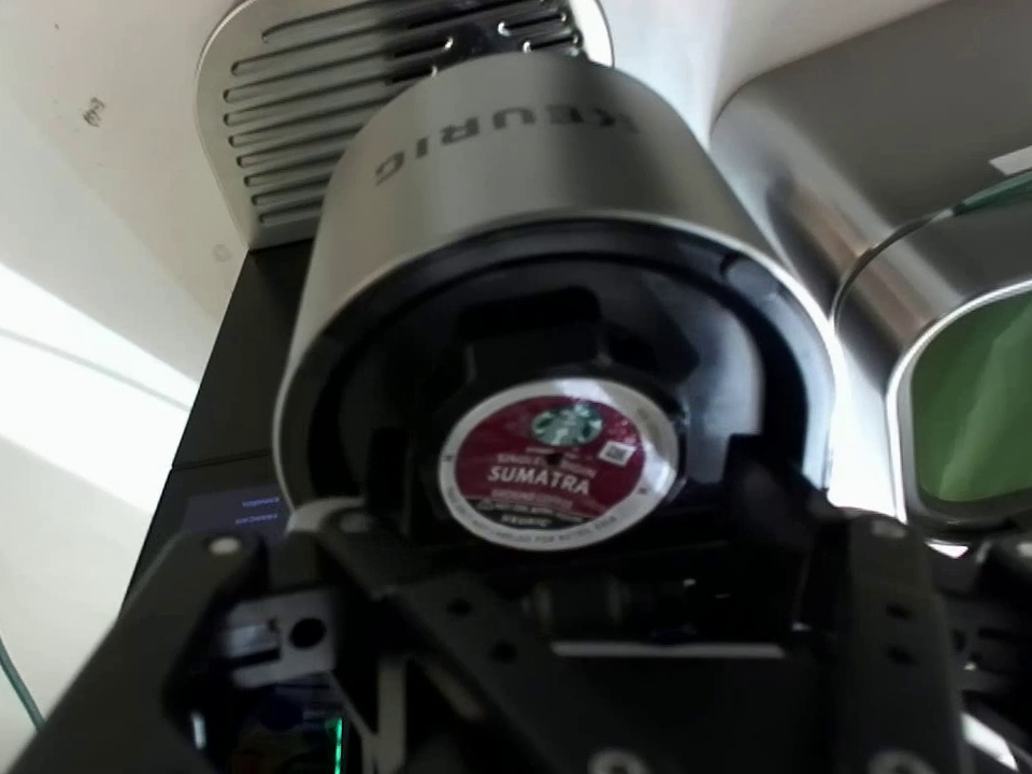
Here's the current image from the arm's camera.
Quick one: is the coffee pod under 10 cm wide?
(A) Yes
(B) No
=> A
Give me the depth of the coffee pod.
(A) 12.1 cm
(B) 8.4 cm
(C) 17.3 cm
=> C
